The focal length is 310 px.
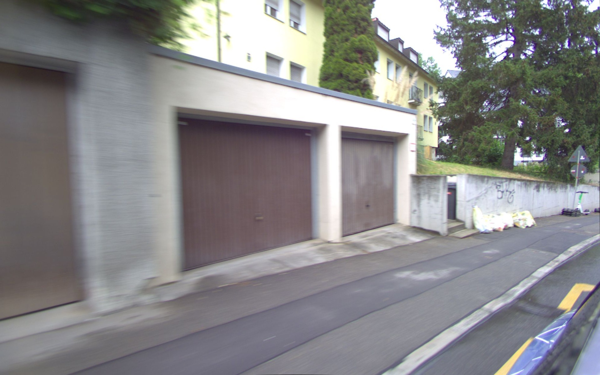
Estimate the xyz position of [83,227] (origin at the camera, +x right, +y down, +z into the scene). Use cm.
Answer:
(-222, 44, 325)

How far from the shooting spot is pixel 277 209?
18.2 feet

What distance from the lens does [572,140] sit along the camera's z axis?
55.6 feet

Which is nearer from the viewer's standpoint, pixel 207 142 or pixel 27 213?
pixel 27 213

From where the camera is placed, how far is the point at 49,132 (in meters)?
3.02

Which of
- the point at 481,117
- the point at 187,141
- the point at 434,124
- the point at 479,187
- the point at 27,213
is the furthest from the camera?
the point at 434,124

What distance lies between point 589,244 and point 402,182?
15.1 ft

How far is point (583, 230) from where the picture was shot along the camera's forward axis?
9.58 meters

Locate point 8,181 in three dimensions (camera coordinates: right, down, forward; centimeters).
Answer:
(-263, -2, 284)

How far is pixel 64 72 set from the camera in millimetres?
3126

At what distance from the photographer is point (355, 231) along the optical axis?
710 centimetres

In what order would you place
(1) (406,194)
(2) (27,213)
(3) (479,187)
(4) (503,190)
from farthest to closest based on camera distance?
(4) (503,190)
(3) (479,187)
(1) (406,194)
(2) (27,213)

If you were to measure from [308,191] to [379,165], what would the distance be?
256 cm

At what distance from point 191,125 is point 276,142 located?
5.15ft

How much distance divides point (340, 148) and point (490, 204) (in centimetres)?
611

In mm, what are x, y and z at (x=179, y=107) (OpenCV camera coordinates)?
(-1564, -986, 4150)

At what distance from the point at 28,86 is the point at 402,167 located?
25.1ft

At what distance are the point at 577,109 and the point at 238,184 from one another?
21461 mm

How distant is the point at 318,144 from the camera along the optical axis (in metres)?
6.25

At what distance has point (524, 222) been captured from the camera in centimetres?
985

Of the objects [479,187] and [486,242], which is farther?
[479,187]

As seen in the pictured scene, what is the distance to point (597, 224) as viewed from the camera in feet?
37.7

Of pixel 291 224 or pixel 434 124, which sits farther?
pixel 434 124
